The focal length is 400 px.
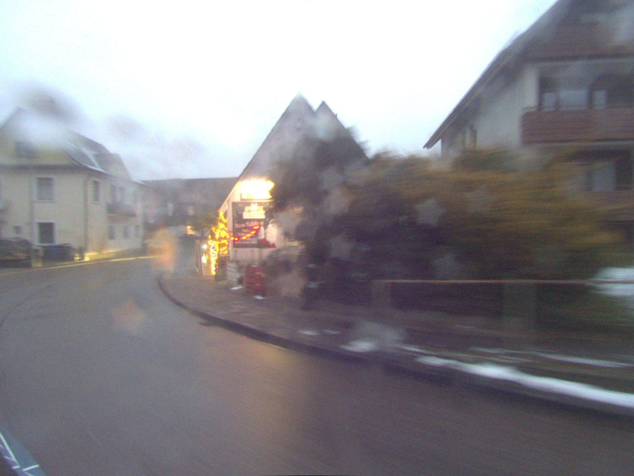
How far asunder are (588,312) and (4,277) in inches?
814

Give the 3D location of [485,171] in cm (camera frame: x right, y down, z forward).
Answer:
(248, -95, 585)

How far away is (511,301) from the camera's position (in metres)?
5.96

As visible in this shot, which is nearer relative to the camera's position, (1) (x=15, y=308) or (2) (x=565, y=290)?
(2) (x=565, y=290)

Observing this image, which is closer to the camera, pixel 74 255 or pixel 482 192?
pixel 482 192

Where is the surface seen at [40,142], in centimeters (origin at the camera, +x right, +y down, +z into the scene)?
(-2032, -684, 2878)

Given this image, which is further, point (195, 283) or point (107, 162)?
point (107, 162)

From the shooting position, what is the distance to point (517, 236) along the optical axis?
18.3 ft

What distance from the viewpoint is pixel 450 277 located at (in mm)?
6512

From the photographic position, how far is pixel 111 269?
21.9 meters

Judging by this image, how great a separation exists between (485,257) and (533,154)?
1.59 metres

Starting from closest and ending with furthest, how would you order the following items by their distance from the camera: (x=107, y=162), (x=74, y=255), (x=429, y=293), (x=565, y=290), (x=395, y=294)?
(x=565, y=290), (x=429, y=293), (x=395, y=294), (x=74, y=255), (x=107, y=162)

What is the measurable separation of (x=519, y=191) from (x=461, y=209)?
0.80m

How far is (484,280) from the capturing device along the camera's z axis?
20.1ft

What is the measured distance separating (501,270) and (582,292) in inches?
41.8

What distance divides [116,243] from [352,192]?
108ft

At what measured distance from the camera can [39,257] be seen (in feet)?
76.7

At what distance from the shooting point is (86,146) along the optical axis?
1364 inches

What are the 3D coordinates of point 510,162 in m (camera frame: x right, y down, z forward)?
(2.82, -1.07, 5.79)

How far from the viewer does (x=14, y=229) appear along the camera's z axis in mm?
28839

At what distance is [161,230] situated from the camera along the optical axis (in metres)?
46.5

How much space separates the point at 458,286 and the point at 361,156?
327cm

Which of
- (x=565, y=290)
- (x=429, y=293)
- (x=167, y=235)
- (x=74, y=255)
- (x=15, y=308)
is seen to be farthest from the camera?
(x=167, y=235)
